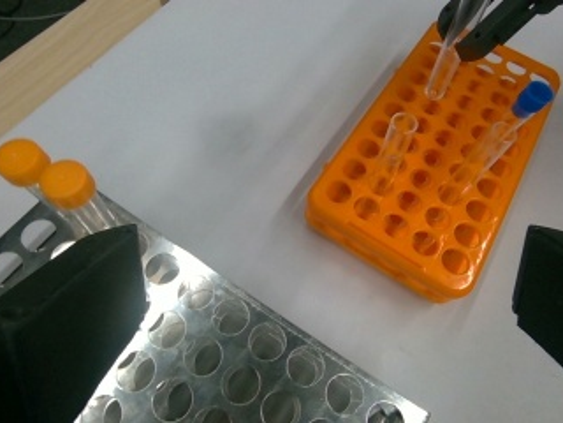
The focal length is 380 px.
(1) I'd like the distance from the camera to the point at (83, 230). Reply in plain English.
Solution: From where the picture was taken, the point at (83, 230) is about 21 centimeters away.
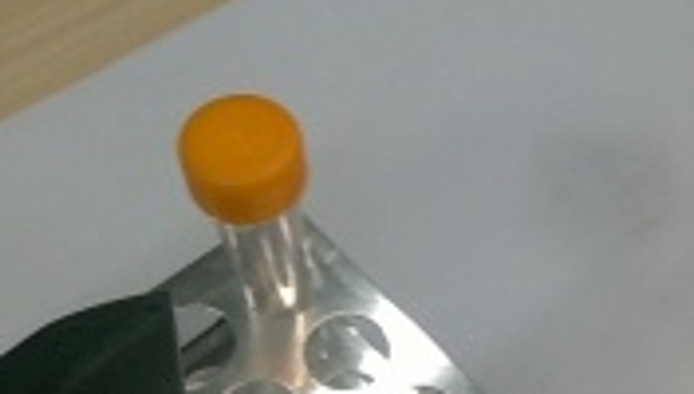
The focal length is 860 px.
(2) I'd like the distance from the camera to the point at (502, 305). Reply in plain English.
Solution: From where the picture was taken, the point at (502, 305) is about 28 centimeters away.
